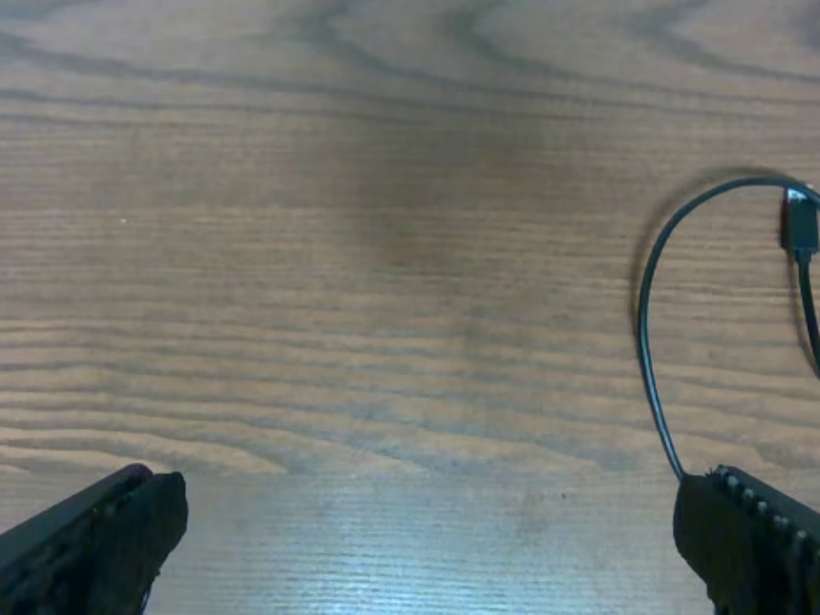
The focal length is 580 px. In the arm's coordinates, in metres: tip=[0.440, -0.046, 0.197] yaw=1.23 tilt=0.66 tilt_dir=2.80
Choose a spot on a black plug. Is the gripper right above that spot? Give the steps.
Black plug: pixel (801, 211)
Where the gripper would land: (431, 443)
Offset right in the image ~ 0.201 m
Offset up in the image ~ 0.125 m
Image right, in the arm's axes = (cos(yaw), sin(yaw)) = (cos(1.23), sin(1.23)) = (0.334, 0.942)
Image up, in the arm's axes = (-sin(yaw), cos(yaw)) = (-0.942, 0.334)
Move = offset right * image right + offset up * image up = 0.201 * (0.334, 0.942) + 0.125 * (-0.942, 0.334) = (-0.051, 0.231) m
Target = tip + move = (0.440, -0.046) + (-0.051, 0.231) = (0.389, 0.185) m
Length of the move = sqrt((-0.051)**2 + 0.231**2) = 0.237 m
Lined up (within 0.02 m)? 0.237 >= 0.02, so no
